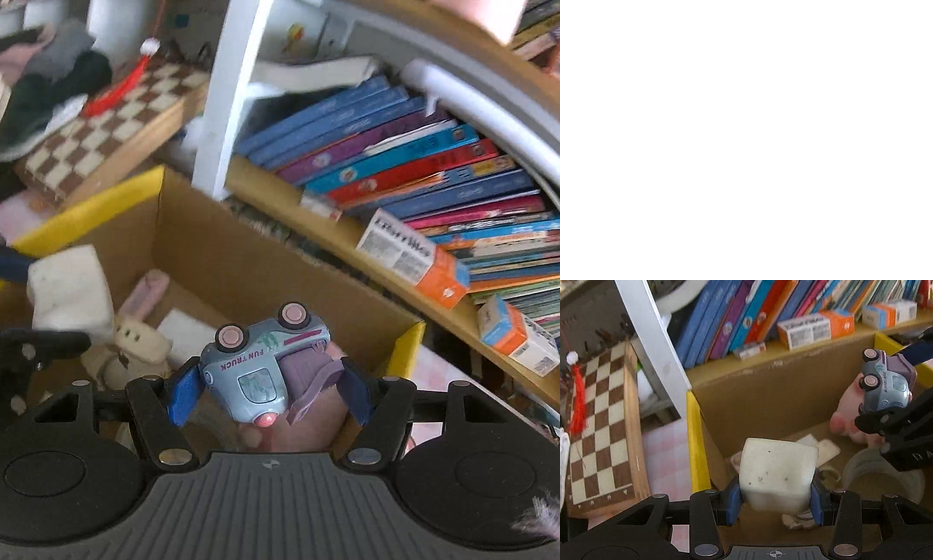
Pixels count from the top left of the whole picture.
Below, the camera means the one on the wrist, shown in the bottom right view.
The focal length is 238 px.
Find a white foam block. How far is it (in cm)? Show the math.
Position in the image: (778, 472)
Edges: (738, 471), (811, 481)
Apparent size = sqrt((811 - 738)^2 + (481 - 471)^2) = 74 px
Real size ≈ 4.3 cm
Distance = focal length * real size / apparent size = 238 * 4.3 / 74 = 13.8 cm
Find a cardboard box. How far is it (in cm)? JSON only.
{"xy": [776, 394], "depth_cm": 27.1}
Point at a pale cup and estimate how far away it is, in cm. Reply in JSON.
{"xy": [881, 474], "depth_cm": 25.1}
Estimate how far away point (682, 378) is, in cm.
35.5
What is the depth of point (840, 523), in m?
0.07
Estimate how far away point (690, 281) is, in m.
0.30
